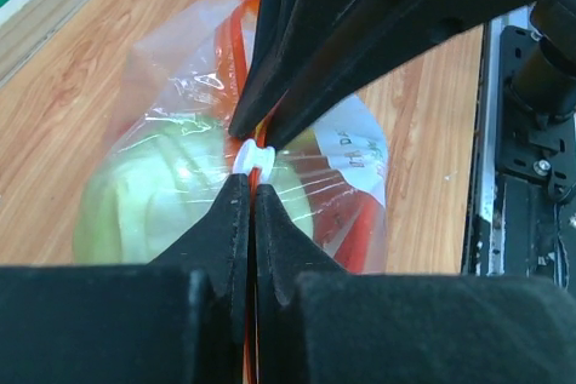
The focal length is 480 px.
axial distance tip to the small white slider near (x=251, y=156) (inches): 0.3
